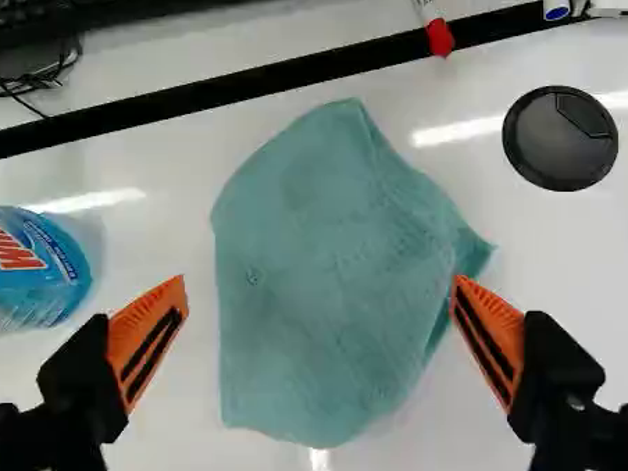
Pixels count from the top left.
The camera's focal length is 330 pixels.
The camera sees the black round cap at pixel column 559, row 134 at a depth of 27.0 centimeters.
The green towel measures 22.0 centimeters across.
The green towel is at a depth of 23.7 centimeters.
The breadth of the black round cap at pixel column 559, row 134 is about 9.1 centimeters.
